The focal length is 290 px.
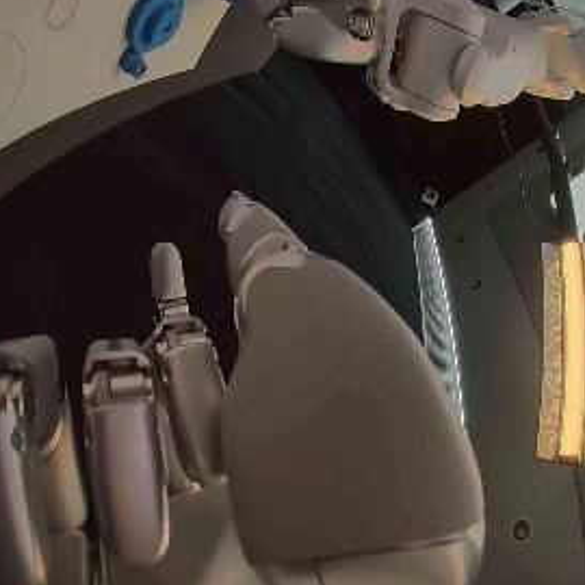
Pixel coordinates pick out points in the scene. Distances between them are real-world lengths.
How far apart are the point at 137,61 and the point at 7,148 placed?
13.4 cm

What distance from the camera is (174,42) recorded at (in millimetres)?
273

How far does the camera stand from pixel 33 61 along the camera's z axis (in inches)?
4.80

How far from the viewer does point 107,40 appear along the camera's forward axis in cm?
17.6

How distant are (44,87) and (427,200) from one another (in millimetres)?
2955

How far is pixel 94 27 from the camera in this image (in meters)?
0.153

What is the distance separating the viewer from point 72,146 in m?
0.255

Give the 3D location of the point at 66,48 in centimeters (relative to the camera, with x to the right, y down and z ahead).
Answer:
(-15.6, -14.7, 14.2)

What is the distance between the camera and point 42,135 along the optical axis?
0.647ft

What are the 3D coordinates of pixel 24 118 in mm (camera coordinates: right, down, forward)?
(-198, -113, 147)

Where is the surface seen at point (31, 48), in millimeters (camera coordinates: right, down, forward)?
(-159, -131, 113)

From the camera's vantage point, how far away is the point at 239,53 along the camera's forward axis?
51.4 cm

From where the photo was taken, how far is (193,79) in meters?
0.436

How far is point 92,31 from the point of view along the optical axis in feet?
0.506
